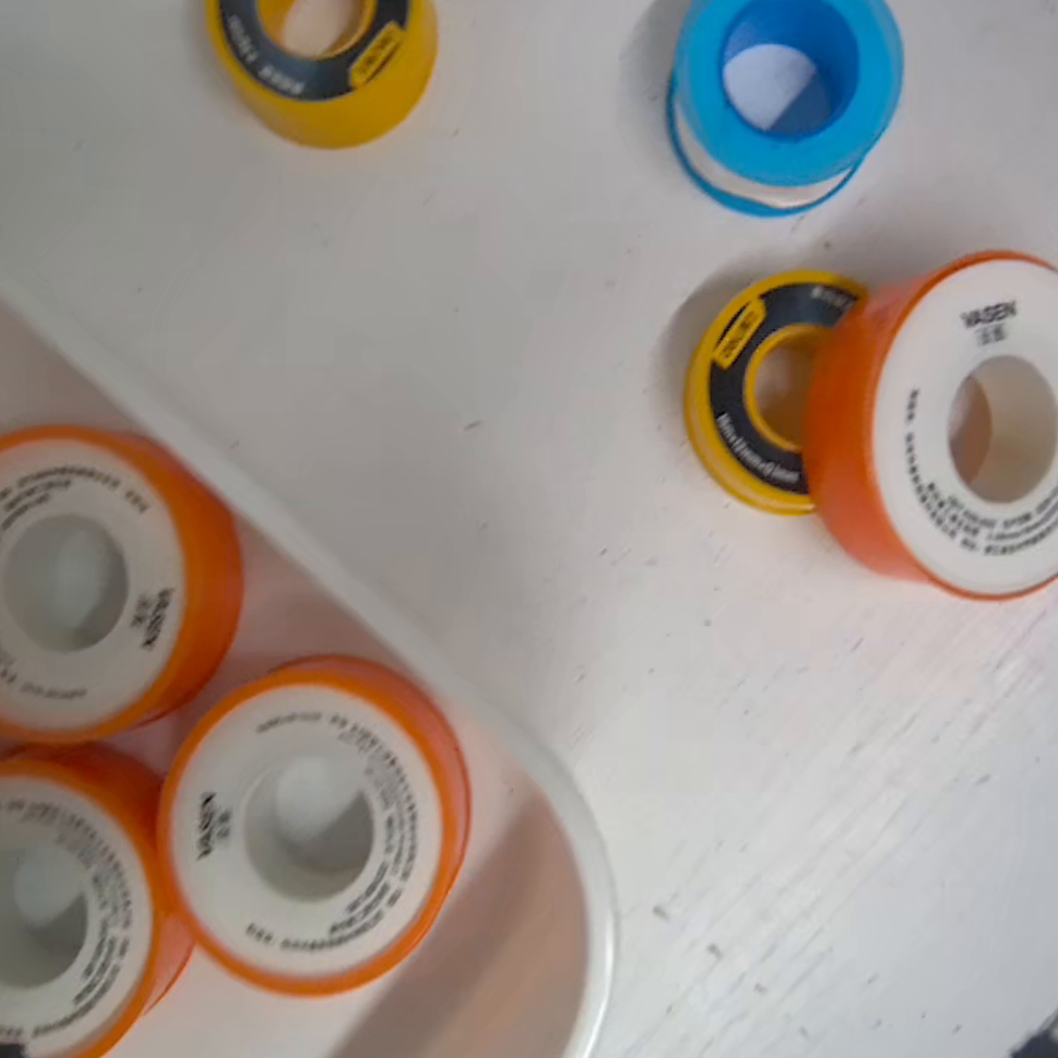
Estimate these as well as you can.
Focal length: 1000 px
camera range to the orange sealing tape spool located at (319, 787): 25.2 centimeters
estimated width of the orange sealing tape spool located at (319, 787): 7.2 centimeters
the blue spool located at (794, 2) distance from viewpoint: 24.0 centimeters
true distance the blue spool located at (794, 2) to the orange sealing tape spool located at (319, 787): 21.4 centimeters
